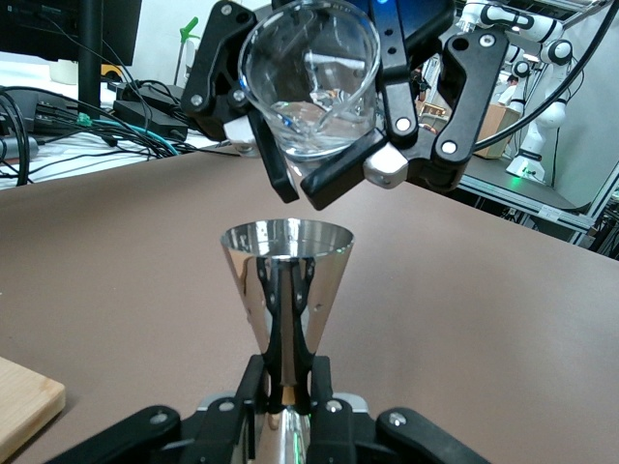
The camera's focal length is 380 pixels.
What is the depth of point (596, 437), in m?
0.362
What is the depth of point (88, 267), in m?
0.372
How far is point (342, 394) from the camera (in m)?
0.130
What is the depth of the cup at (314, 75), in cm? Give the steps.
Actual span ≈ 6.1 cm
Edges: (260, 111), (378, 35)
Span in the image = √((378 - 260)² + (111 - 35)²) = 140 px
Depth = focal length × actual span / span in the image = 380 × 6.1 / 140 = 16.6 cm
